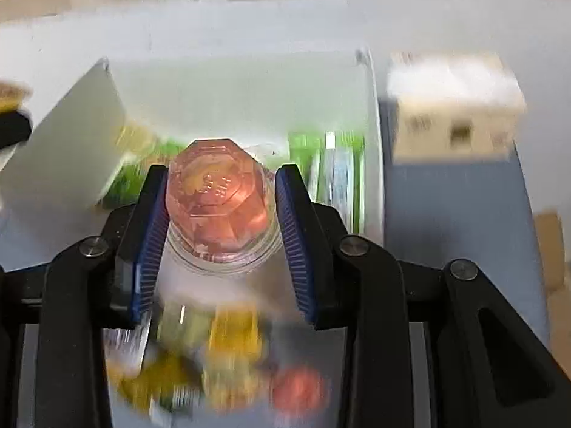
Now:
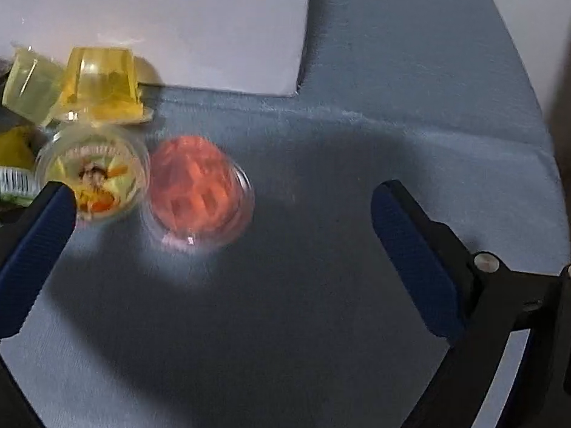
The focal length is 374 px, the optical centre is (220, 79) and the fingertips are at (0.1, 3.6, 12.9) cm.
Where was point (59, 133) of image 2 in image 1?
[207, 366]
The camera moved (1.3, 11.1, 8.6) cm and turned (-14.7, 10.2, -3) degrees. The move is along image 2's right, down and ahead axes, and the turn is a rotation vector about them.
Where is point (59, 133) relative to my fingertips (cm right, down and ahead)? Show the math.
Match in image 1: (207, 366)
Lens distortion: too large to triangulate
Estimated depth ≈ 13.5 cm
Right of the camera ≈ -6.2 cm
Down from the camera ≈ 2.1 cm
From the fingertips = (right, down, depth) − fingertips = (-6.2, 2.1, 13.5) − (0.1, 3.6, 12.9) = (-6.3, -1.5, 0.6) cm
Between the fingers? no
